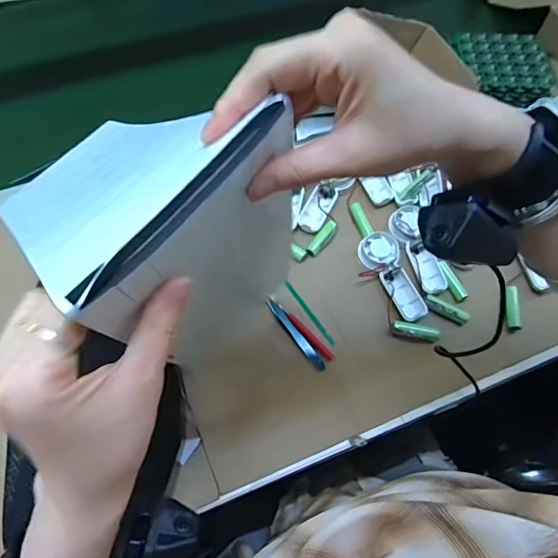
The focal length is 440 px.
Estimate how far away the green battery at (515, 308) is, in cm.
49.9
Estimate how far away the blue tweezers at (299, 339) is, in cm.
48.8
